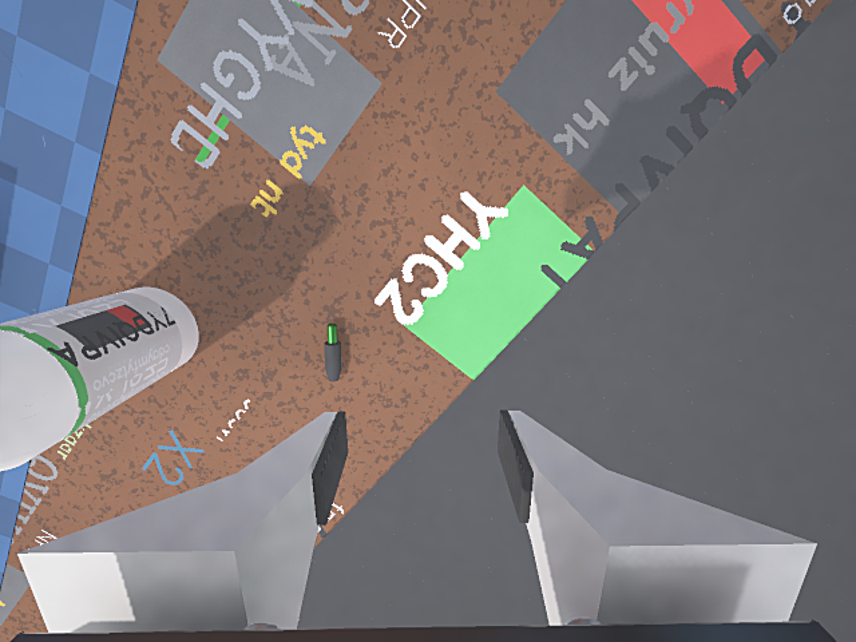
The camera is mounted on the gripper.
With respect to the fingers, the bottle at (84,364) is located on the left.
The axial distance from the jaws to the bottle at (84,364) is 2.0 inches.
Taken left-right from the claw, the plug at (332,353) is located 2.0 inches left.
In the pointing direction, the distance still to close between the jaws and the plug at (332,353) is 4.3 inches.
